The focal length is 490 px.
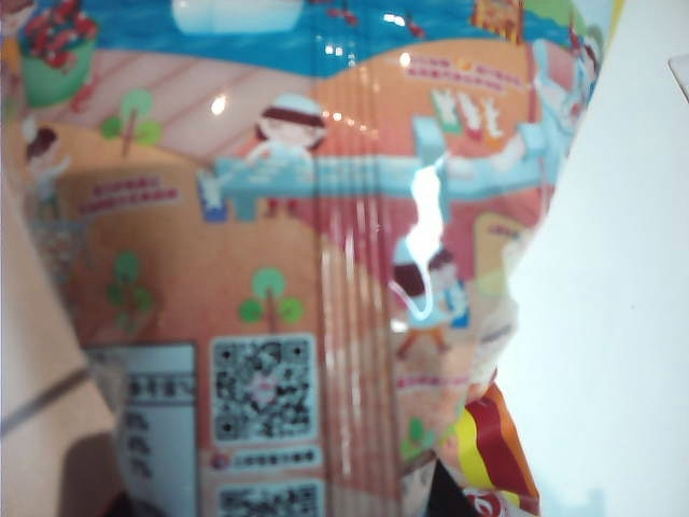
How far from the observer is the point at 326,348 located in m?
0.062

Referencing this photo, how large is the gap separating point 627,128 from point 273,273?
0.187 meters

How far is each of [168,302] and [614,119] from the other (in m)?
0.195

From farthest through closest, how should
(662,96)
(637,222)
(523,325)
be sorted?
(662,96) > (637,222) > (523,325)

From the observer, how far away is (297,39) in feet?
0.217

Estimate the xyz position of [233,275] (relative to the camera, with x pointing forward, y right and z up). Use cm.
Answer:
(6.1, -1.5, -0.2)

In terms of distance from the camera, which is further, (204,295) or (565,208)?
(565,208)

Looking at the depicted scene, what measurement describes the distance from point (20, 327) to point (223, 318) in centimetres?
10.2

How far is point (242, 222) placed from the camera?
2.43 inches

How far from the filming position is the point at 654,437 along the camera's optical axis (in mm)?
160

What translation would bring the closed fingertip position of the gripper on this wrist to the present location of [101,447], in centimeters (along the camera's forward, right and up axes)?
(3.2, -5.6, -1.2)

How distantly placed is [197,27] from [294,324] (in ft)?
0.135

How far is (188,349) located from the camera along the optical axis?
60mm

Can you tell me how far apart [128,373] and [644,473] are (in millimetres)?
162

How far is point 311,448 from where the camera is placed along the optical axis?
61 millimetres

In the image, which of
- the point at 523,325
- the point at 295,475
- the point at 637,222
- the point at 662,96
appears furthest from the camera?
the point at 662,96

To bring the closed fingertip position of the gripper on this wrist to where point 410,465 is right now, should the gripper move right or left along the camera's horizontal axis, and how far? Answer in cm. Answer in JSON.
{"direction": "right", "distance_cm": 1.7}

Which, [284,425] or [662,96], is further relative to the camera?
[662,96]

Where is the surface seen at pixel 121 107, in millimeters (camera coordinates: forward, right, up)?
(63, -29, 19)

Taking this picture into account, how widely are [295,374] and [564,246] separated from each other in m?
0.141

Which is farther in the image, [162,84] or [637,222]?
[637,222]

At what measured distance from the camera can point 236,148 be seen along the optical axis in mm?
63

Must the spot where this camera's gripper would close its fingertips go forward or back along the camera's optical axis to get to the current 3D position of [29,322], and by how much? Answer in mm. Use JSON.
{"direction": "forward", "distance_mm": 37}

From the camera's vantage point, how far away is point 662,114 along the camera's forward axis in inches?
7.94

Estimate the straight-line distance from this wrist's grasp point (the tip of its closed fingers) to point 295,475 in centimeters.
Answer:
3.7

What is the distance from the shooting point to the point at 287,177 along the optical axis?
63 millimetres

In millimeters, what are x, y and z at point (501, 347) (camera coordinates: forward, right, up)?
(158, 48, -29)
